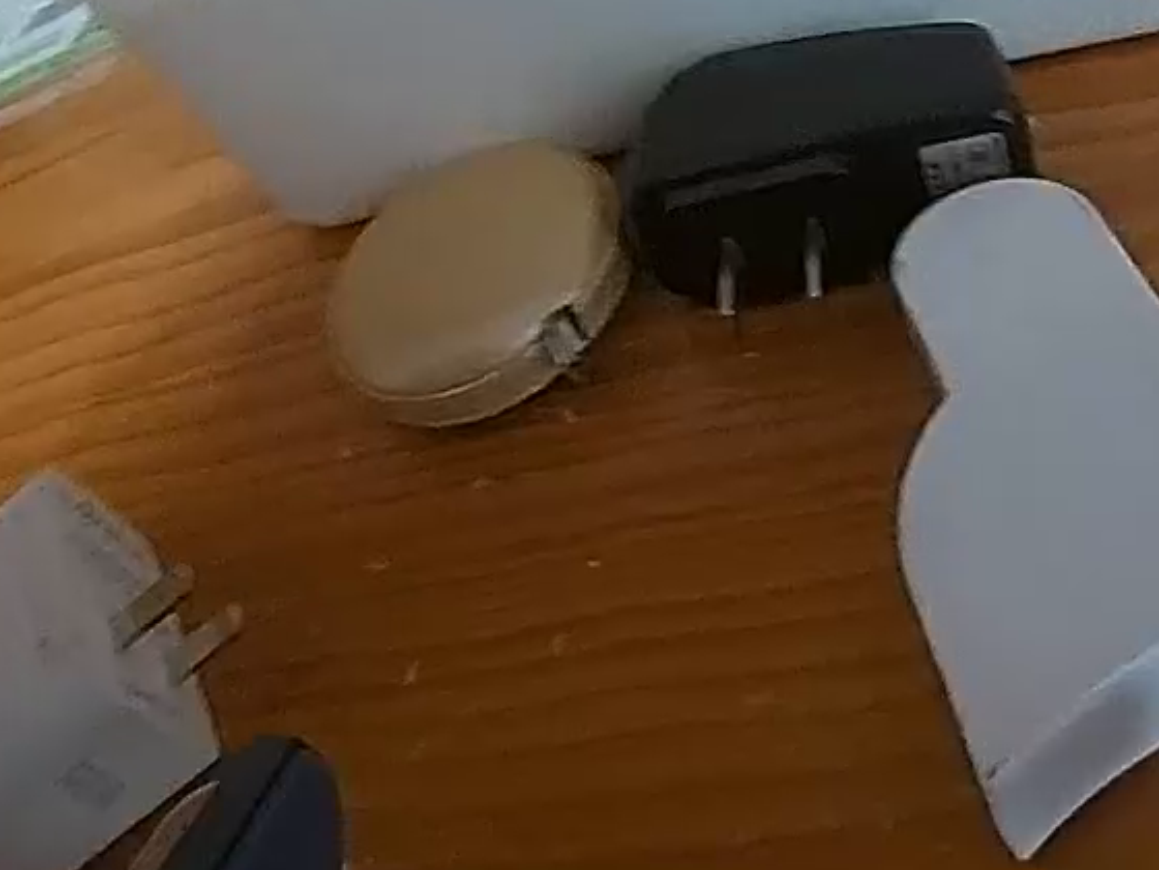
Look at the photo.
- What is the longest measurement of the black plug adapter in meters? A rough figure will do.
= 0.06
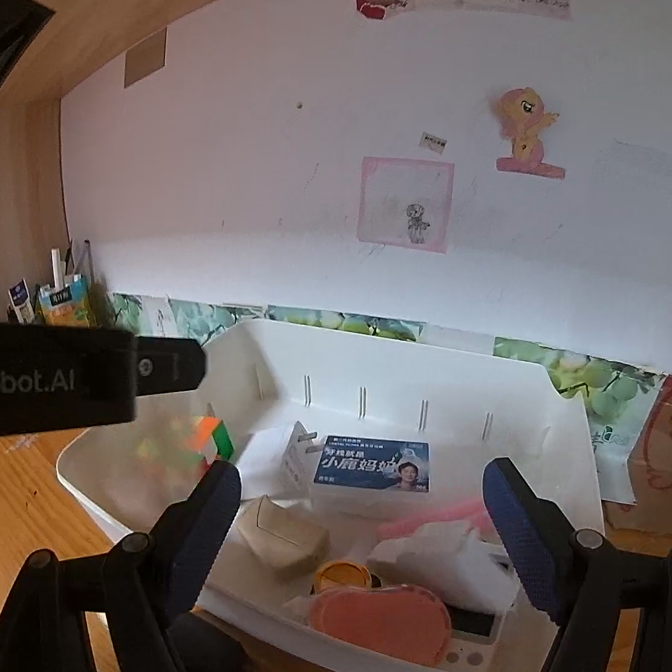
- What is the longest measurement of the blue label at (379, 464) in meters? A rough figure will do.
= 0.08
